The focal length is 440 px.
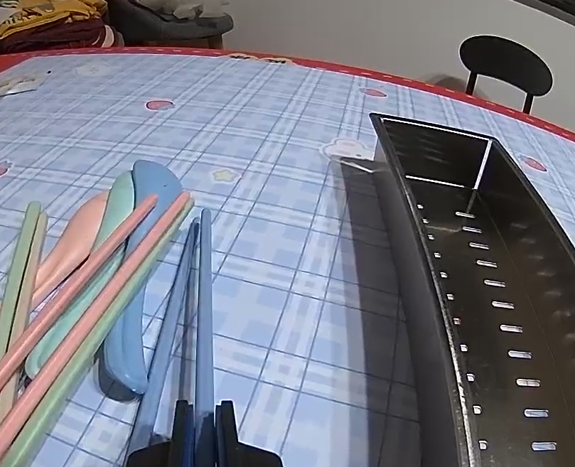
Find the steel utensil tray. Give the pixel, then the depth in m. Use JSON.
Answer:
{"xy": [551, 367], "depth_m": 0.176}

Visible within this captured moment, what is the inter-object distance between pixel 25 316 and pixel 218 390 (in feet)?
0.285

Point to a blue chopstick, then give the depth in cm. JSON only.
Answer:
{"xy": [204, 318], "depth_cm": 16.3}

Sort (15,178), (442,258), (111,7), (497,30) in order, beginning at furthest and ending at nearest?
(497,30) > (111,7) > (15,178) > (442,258)

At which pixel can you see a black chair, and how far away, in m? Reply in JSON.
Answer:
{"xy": [505, 72], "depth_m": 0.944}

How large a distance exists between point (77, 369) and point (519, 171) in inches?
10.37

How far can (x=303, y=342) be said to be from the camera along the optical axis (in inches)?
6.90

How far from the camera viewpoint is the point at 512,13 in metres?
1.007

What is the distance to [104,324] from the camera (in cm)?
14.6

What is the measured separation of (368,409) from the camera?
153 millimetres

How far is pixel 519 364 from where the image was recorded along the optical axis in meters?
0.177

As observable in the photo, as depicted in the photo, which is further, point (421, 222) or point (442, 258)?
point (442, 258)

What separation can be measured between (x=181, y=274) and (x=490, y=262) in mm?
171

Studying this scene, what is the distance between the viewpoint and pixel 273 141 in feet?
1.060

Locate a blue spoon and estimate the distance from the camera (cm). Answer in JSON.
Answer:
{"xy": [132, 335], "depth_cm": 15.4}

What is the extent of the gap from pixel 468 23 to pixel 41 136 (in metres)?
1.159

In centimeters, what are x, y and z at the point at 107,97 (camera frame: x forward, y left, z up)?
(38.9, 16.9, 13.9)

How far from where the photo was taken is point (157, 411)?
0.455 ft

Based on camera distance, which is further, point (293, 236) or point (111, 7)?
point (111, 7)

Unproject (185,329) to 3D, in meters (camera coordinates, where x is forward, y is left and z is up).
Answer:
(0.172, 0.041, -0.039)

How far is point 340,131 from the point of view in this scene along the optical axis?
0.355 meters

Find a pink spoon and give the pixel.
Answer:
(55, 282)
